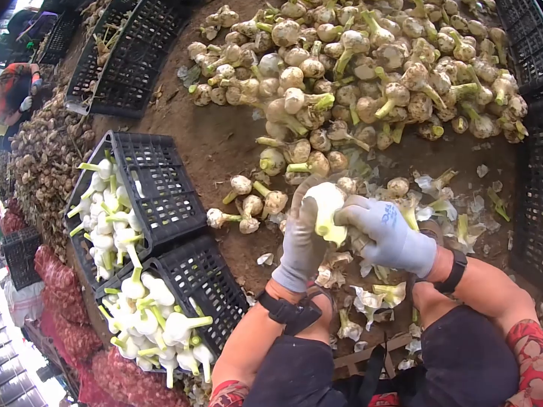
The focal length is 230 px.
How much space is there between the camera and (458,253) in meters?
0.239

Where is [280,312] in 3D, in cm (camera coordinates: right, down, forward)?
(1.1, 15.9, 31.3)

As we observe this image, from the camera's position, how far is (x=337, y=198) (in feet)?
1.017

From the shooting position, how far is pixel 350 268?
0.511 metres

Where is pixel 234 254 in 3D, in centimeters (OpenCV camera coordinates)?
(-10.1, 13.8, 62.0)

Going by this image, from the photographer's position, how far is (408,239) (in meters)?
0.250

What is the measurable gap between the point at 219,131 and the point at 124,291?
46.2 centimetres

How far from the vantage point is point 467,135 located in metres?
0.381

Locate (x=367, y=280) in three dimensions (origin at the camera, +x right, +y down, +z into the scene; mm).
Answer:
(229, 183, 501)

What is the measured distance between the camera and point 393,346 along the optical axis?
47.7 centimetres

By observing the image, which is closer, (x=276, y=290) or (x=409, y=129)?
(x=276, y=290)

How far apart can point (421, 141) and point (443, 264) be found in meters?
0.313

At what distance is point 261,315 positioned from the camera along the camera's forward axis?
31.2 centimetres

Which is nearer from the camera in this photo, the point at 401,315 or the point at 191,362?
the point at 191,362

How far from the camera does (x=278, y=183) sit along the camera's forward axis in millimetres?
542

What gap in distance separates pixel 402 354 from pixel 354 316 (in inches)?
8.64

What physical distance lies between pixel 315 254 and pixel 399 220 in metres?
0.132

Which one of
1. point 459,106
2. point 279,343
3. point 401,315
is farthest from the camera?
point 401,315

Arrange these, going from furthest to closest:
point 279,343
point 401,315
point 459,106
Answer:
point 401,315 → point 459,106 → point 279,343

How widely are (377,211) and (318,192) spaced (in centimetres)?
8.8

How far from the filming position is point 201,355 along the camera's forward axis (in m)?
0.414

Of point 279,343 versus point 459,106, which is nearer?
point 279,343

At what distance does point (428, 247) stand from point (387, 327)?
1.261 feet
